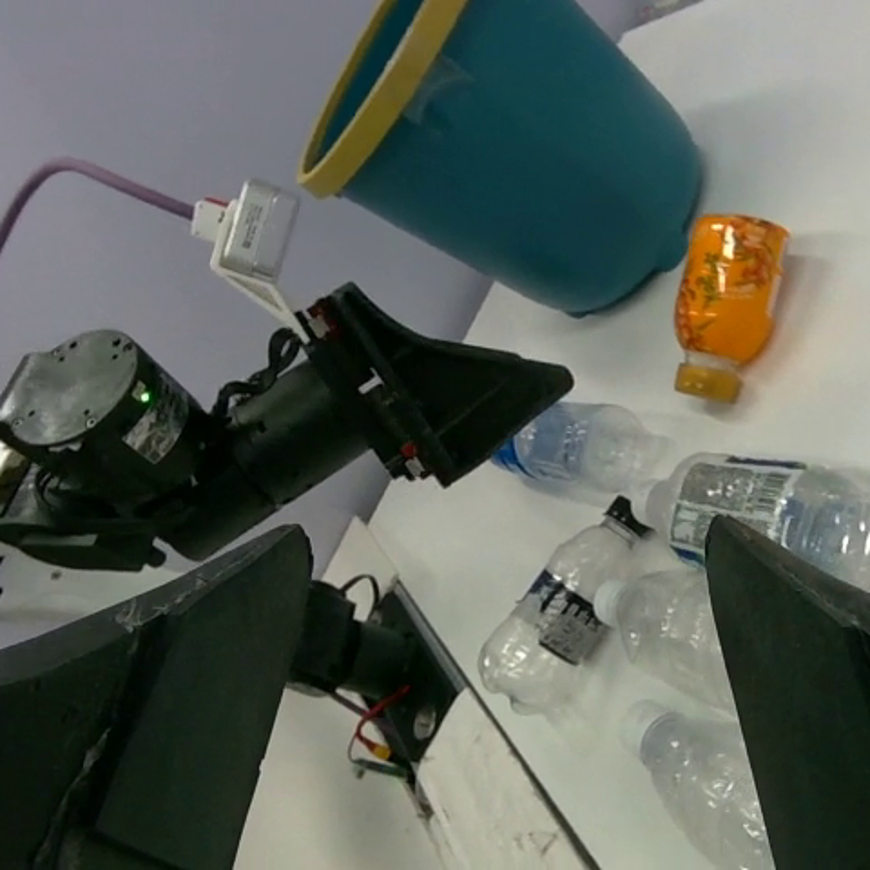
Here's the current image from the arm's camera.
The orange bottle: still ahead of the fingertips after they advance 0.47m in the direction they face? Yes or no?
no
Along the gripper's pointing direction, how far is the fingertip plane from the bin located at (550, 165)? Roughly is fine.
0.39m
Which way to the orange bottle from the tool tip, left or right?
right
am i left of the bin
Yes or no?
yes
